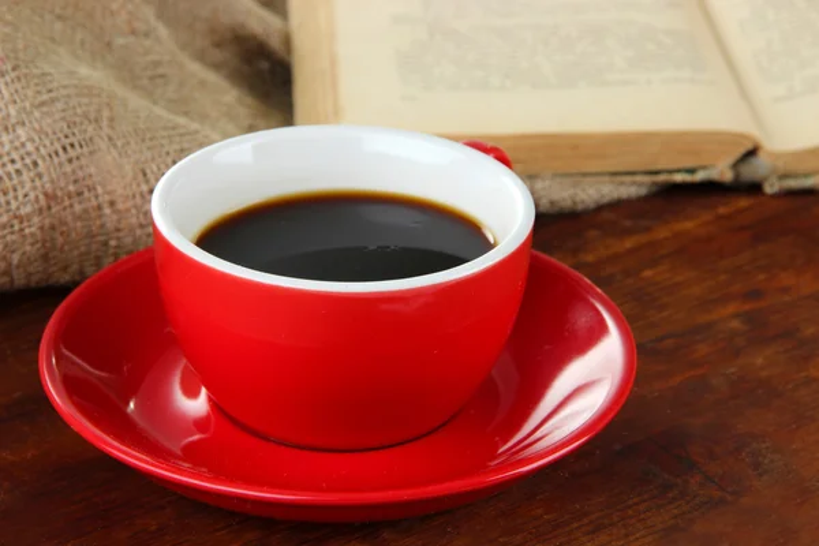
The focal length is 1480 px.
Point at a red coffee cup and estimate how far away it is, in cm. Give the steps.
Location: (340, 325)
Endpoints: (160, 279), (520, 298)
Size in pixels = √((520 - 160)² + (298 - 279)²) = 361 px
Actual size ≈ 8.9 cm
Depth = focal length × actual size / size in pixels = 1480 × 8.9 / 361 = 36.5 cm
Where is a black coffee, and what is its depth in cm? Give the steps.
Location: (347, 236)
Endpoints: (197, 239), (492, 242)
Size in pixels = √((492 - 197)² + (242 - 239)²) = 295 px
Actual size ≈ 8.0 cm
Depth = focal length × actual size / size in pixels = 1480 × 8.0 / 295 = 40.1 cm
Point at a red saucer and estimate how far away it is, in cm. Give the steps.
Location: (277, 479)
Endpoints: (52, 401), (617, 410)
Size in pixels = √((617 - 52)² + (410 - 401)²) = 565 px
Actual size ≈ 14.7 cm
Depth = focal length × actual size / size in pixels = 1480 × 14.7 / 565 = 38.5 cm
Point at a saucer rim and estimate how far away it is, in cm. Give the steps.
Location: (325, 497)
Endpoints: (51, 403), (608, 419)
Size in pixels = √((608 - 51)² + (419 - 403)²) = 557 px
Actual size ≈ 13.1 cm
Depth = focal length × actual size / size in pixels = 1480 × 13.1 / 557 = 34.8 cm
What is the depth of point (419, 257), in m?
0.392
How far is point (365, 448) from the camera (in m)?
0.374
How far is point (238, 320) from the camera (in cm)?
35.1
